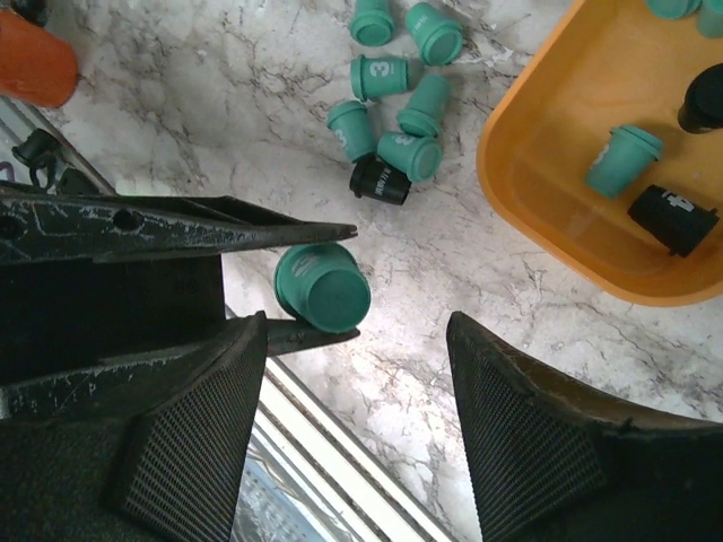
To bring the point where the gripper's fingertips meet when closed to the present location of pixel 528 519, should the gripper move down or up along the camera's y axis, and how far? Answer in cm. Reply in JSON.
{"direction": "down", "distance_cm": 2.7}

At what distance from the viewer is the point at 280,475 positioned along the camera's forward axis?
0.41 meters

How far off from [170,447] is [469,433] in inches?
3.10

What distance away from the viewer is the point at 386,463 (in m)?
0.37

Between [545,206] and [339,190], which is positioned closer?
[545,206]

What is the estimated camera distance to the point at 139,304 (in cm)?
18.2

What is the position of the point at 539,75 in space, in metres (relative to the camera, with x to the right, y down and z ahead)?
(0.111, -0.125, 0.278)

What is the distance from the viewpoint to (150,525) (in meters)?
0.07

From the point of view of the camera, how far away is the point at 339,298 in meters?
0.16

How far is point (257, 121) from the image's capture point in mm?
421

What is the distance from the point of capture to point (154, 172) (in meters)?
0.47

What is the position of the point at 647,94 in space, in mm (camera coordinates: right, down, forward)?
(193, -122, 298)

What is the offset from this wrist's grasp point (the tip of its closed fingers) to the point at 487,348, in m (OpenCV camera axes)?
(0.036, 0.001, -0.039)

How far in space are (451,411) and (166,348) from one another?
0.25 metres

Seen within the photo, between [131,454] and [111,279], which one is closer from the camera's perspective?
[131,454]

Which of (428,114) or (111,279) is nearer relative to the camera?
(111,279)

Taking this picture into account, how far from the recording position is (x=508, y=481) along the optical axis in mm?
90

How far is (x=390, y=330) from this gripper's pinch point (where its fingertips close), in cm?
22.3

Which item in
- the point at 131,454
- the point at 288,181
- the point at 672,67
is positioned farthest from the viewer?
the point at 288,181

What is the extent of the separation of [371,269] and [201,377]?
0.29 meters

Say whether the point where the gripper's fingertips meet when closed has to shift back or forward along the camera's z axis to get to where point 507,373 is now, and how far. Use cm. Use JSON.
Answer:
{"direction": "back", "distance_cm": 5.6}

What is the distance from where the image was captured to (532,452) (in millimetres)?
77

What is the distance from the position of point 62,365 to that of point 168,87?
1.307ft

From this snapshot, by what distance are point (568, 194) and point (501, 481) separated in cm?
27.0

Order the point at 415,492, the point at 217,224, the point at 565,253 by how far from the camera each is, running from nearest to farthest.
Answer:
the point at 217,224 → the point at 565,253 → the point at 415,492

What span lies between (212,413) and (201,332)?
0.348 feet

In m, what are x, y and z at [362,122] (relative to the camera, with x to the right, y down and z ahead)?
(-0.001, -0.121, 0.356)
